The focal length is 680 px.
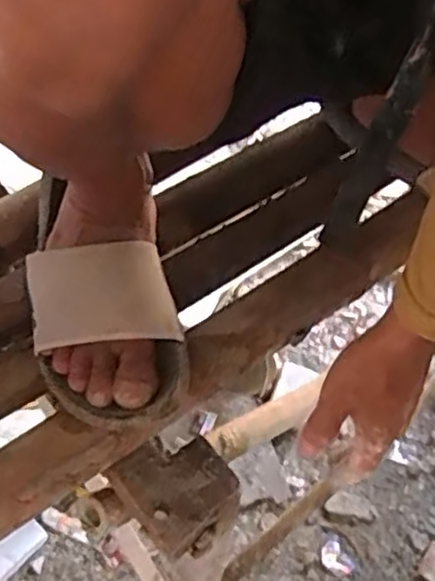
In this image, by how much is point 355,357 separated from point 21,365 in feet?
0.814

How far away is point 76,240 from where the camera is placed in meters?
0.502

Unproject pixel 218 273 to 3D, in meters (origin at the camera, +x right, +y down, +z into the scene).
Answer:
(0.000, -0.015, 0.581)

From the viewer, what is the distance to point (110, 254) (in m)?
0.484

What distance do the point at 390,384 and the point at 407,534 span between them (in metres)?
1.910

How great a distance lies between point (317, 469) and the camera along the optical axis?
90.26 inches

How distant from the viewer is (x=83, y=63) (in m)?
0.200

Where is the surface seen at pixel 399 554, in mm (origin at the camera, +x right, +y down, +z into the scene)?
(549, 803, 2160)

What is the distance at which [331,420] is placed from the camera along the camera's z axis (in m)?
0.488

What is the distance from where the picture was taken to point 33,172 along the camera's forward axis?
2787 mm

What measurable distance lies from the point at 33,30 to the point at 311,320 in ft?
1.350

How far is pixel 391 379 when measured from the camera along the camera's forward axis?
0.468 metres

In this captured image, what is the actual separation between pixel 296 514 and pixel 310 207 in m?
1.131

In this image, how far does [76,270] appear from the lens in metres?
0.489

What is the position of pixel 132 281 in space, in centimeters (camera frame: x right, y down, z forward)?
(-6.1, -0.7, 47.9)

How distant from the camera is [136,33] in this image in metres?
0.197

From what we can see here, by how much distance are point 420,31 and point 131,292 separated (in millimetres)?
245
